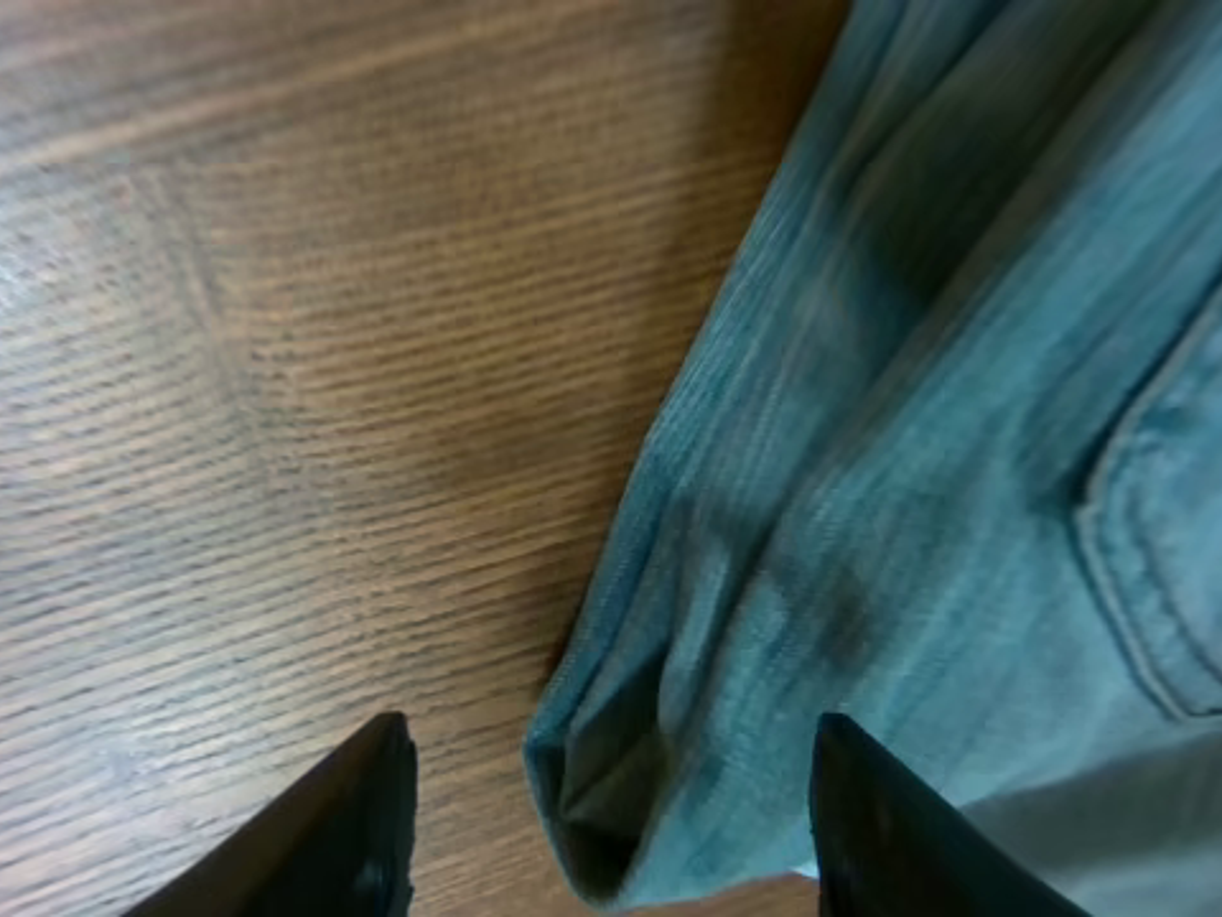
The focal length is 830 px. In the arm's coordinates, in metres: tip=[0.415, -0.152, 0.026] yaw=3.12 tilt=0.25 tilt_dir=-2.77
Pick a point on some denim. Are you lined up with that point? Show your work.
Denim: pixel (1022, 523)
Where the gripper would land: (560, 598)
Error right in the image ≈ 0.073 m
Error up in the image ≈ 0.010 m
Image right, in the arm's axes = (cos(yaw), sin(yaw)) = (cos(3.12), sin(3.12)) = (-1.000, 0.022)
Image up, in the arm's axes = (-sin(yaw), cos(yaw)) = (-0.022, -1.000)
Move = error right * image right + error up * image up = 0.073 * (-1.000, 0.022) + 0.010 * (-0.022, -1.000) = (-0.073, -0.008) m
Target = tip + move = (0.415, -0.152) + (-0.073, -0.008) = (0.342, -0.160) m
Length of the move = sqrt((-0.073)^2 + (-0.008)^2) = 0.073 m
Lined up (within 0.02 m)? 0.073 >= 0.02, so no
